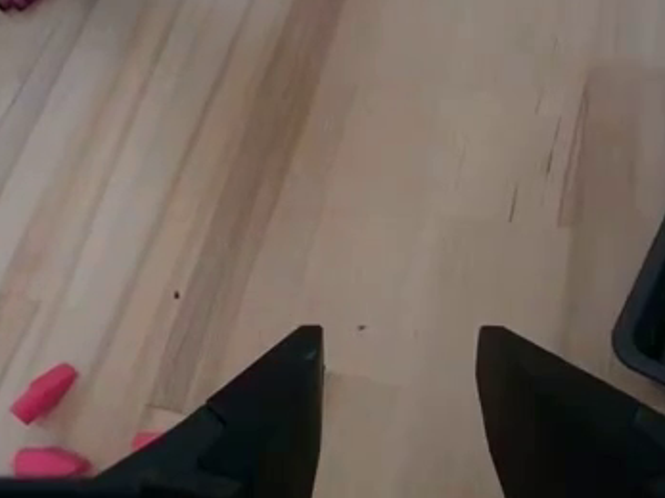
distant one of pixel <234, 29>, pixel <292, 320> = pixel <234, 29>
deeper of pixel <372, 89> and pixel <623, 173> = pixel <372, 89>
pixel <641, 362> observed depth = 14cm
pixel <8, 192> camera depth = 30cm
